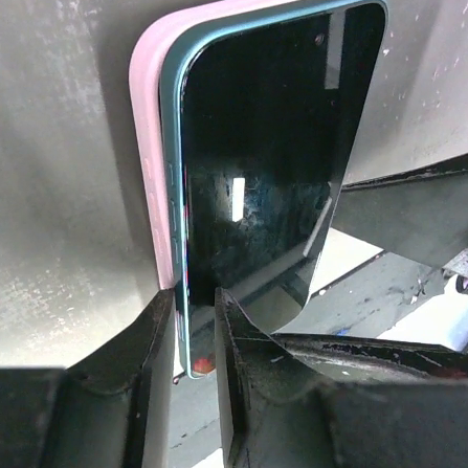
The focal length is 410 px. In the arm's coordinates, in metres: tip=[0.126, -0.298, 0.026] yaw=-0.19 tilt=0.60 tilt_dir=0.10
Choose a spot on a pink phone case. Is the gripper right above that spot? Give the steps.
Pink phone case: pixel (150, 51)
Where the gripper would land: (194, 299)
Gap right in the picture ≈ -0.009 m
Gap up in the picture ≈ 0.086 m
Picture right, in the arm's axes = (cos(yaw), sin(yaw)) = (cos(-0.19), sin(-0.19)) = (0.982, -0.189)
Picture up, in the arm's axes = (-sin(yaw), cos(yaw)) = (0.189, 0.982)
Move = gap right × picture right + gap up × picture up = -0.009 × (0.982, -0.189) + 0.086 × (0.189, 0.982) = (0.007, 0.086) m
New position = tip + move = (0.126, -0.298) + (0.007, 0.086) = (0.133, -0.212) m
Distance to move = √(0.007² + 0.086²) = 0.086 m
Lined up (within 0.02 m)? 0.086 ≥ 0.02, so no
